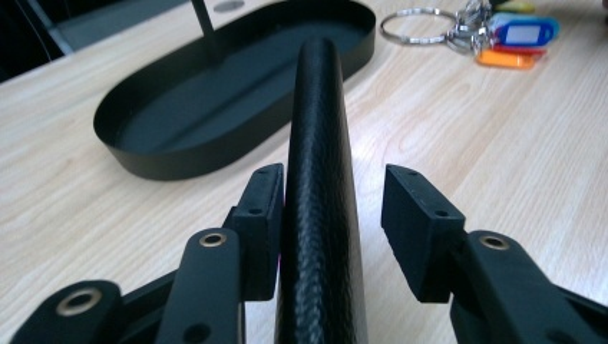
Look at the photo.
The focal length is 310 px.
How far are pixel (324, 202) and pixel (132, 154) from each other in centimetres? Use a full sentence.
Answer:
The estimated distance from pixel (132, 154) to pixel (324, 202) is 18.0 cm.
At what distance from the camera does pixel (436, 235) appear in centimetres? Use a full sentence.
Answer:
Judging by eye, pixel (436, 235) is 7.3 cm from the camera.
Distance between pixel (367, 304) and pixel (273, 250) please
Measure in centimetres. Use a full sentence.
Answer:
The straight-line distance between pixel (367, 304) and pixel (273, 250) is 10.3 cm.
